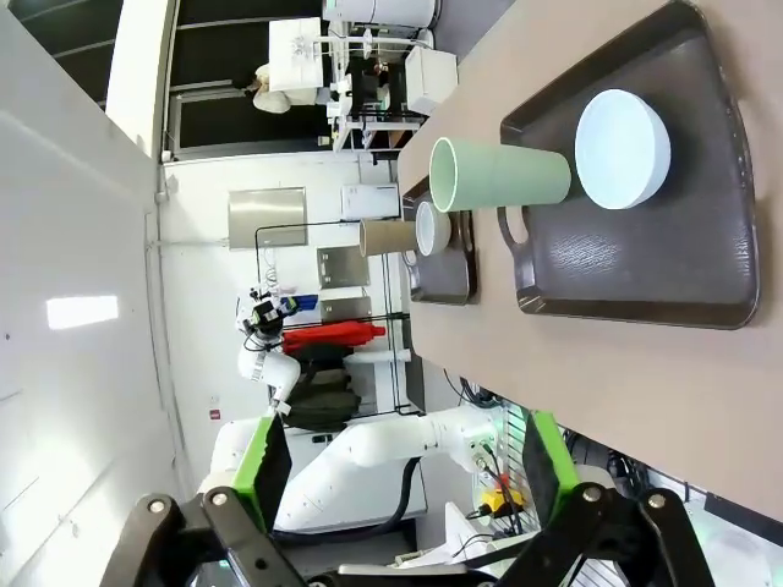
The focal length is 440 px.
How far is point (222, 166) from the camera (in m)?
4.816
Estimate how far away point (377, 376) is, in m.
5.212
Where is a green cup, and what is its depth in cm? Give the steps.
Pixel: (499, 176)
Edges: (499, 144), (499, 207)
Size in pixels = 207 - 144 = 63 px
True size: about 7.2 cm
Depth = focal length * true size / size in pixels = 440 * 7.2 / 63 = 50.3 cm
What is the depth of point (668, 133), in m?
0.343
